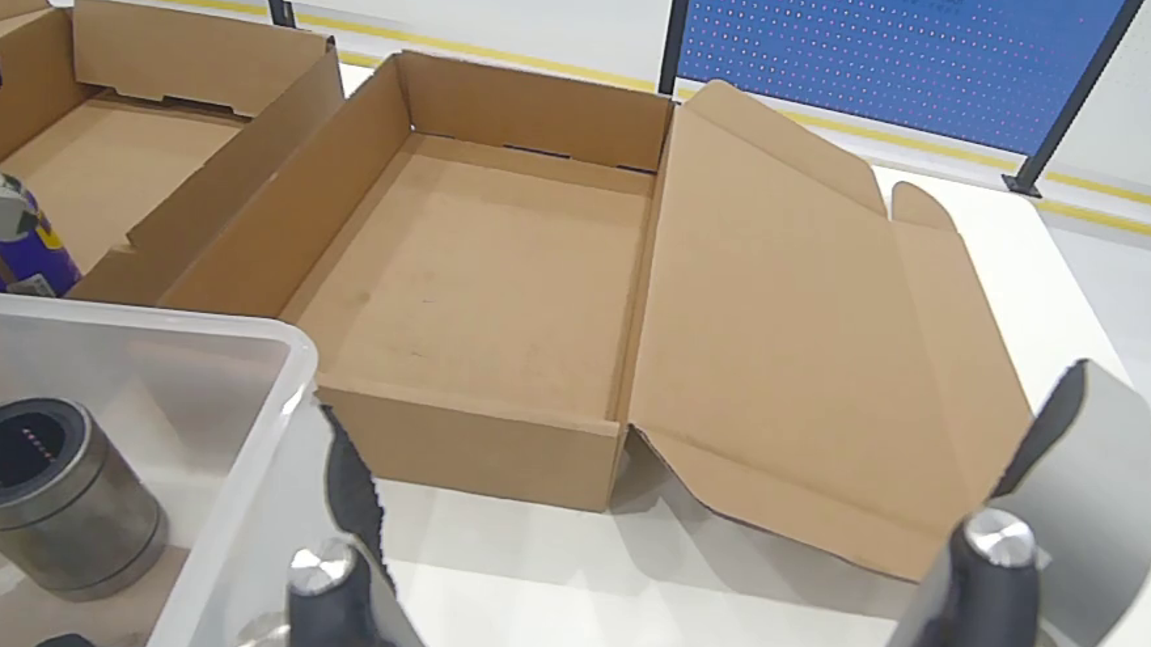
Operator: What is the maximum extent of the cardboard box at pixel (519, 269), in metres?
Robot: 0.483 metres
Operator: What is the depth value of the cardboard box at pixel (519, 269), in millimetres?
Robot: 416 millimetres
